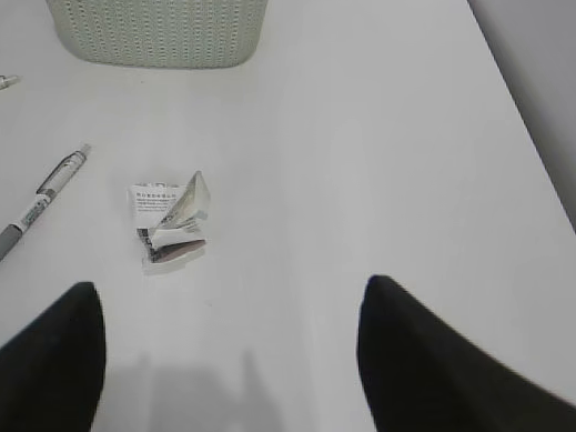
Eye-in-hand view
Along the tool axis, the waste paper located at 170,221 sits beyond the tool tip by 10.1 inches.
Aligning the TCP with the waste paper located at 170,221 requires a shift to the left.
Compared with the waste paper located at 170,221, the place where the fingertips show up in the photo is lower.
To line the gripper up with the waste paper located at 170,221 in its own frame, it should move 1.7 inches left and 4.0 inches down.
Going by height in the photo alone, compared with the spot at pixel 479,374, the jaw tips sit higher.
